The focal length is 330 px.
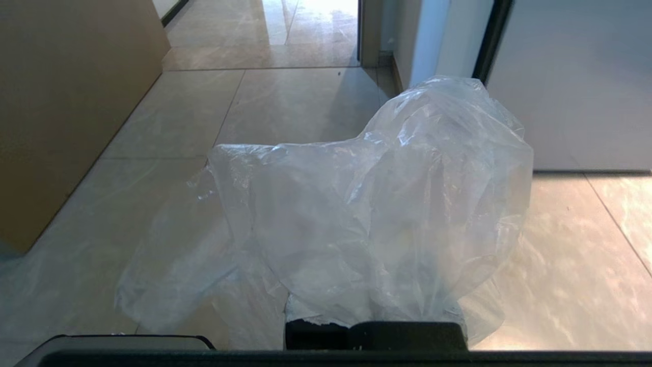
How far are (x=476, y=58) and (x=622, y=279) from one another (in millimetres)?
638

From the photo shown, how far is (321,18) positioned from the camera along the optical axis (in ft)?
6.34

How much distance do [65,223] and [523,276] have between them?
1.27 metres

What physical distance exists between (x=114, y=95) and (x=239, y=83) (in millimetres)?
484

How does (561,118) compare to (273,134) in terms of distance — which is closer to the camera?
(561,118)

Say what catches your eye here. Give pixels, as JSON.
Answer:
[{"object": "trash bag", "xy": [386, 213]}]

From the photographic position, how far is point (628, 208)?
3.030ft

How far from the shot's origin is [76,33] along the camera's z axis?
106.6 cm

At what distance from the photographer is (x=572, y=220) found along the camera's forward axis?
90.4cm

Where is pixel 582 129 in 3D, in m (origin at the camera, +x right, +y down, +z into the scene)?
(0.701, -0.152, 0.892)

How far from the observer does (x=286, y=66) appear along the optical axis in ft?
5.13

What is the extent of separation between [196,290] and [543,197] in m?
0.99

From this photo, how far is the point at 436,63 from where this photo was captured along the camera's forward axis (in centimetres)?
83.0

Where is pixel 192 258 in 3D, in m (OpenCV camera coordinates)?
(-0.347, 0.190, 0.855)

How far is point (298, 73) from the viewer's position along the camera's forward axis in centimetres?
150.6

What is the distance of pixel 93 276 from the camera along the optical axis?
0.85 metres

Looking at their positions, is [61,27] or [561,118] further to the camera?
[61,27]
